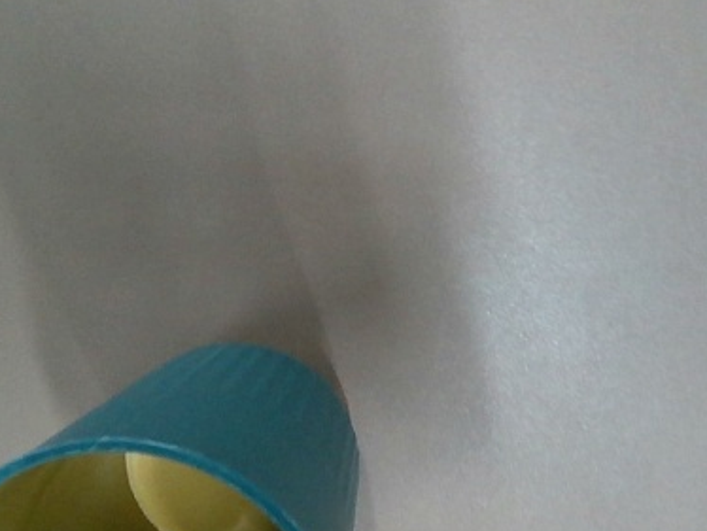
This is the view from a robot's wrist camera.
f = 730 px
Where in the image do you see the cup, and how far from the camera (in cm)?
x=256, y=426, 15.5 cm
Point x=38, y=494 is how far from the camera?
about 17.5 cm
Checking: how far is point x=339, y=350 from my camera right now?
about 23.1 cm
